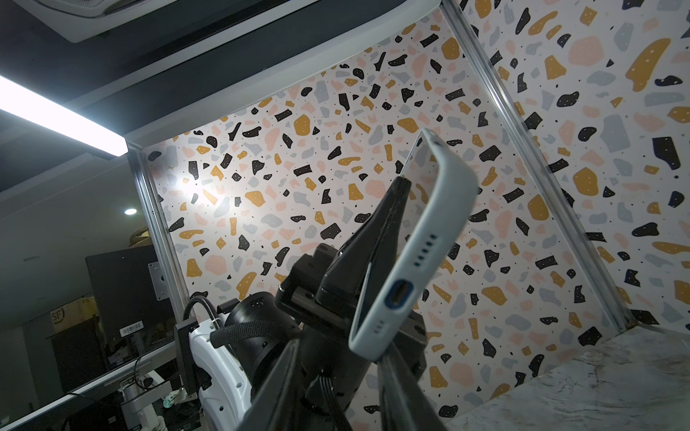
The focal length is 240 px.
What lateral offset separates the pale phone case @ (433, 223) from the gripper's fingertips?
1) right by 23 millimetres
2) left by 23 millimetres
1
